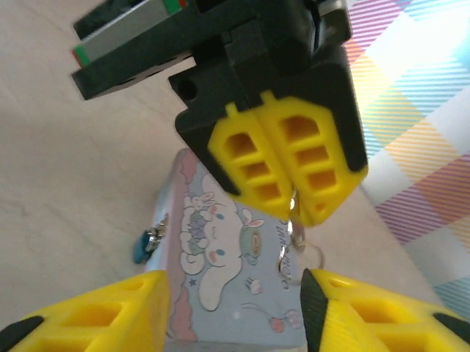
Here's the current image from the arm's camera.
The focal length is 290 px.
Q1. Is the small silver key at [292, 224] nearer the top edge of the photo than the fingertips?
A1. Yes

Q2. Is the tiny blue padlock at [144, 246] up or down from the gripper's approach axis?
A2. Down

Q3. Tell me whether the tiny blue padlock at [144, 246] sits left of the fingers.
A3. Yes

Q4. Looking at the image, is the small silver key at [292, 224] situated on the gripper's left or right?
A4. Right

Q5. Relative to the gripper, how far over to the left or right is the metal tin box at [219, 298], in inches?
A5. 0.4 inches to the left

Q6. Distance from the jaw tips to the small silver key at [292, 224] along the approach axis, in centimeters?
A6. 2.3 centimeters

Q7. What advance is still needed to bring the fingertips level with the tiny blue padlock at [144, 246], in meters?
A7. 0.142 meters

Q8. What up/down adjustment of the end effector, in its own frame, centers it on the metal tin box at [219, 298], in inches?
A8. 4.2 inches down

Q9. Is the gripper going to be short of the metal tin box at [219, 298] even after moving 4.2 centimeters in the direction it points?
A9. Yes

